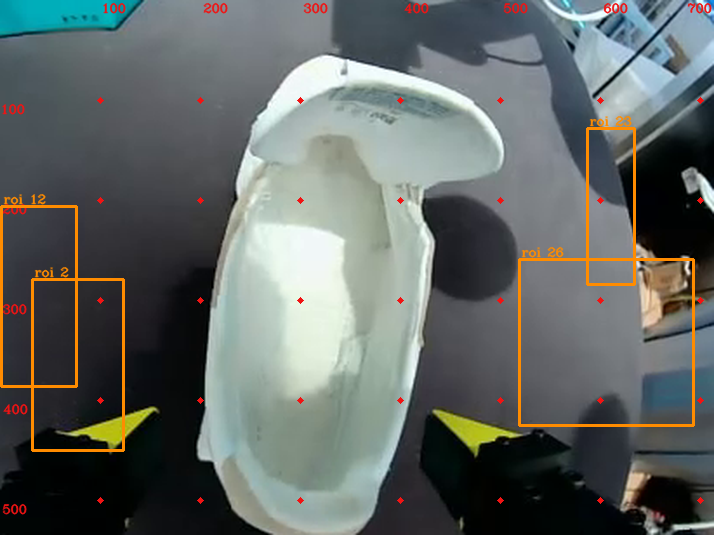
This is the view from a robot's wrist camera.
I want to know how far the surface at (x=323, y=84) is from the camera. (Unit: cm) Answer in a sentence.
Looking through the camera, the surface at (x=323, y=84) is about 8.2 centimeters away.
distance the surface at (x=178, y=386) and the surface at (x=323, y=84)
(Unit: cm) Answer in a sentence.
The straight-line distance between the surface at (x=178, y=386) and the surface at (x=323, y=84) is 18.7 centimeters.
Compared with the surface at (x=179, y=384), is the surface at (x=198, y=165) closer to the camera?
nope
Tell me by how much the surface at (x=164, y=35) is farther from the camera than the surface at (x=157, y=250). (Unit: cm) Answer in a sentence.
Along the viewing axis, the surface at (x=164, y=35) lies beyond the surface at (x=157, y=250) by 5.7 centimeters.
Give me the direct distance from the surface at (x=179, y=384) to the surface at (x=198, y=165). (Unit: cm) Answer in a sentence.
The 3D distance between the surface at (x=179, y=384) and the surface at (x=198, y=165) comes to 15.1 centimeters.
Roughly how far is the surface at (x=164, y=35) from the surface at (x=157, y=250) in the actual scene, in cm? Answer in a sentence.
The estimated distance from the surface at (x=157, y=250) to the surface at (x=164, y=35) is 23.1 centimeters.
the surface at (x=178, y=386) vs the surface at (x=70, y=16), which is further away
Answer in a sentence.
Between the surface at (x=70, y=16) and the surface at (x=178, y=386), the one that lies farther from the camera is the surface at (x=70, y=16).
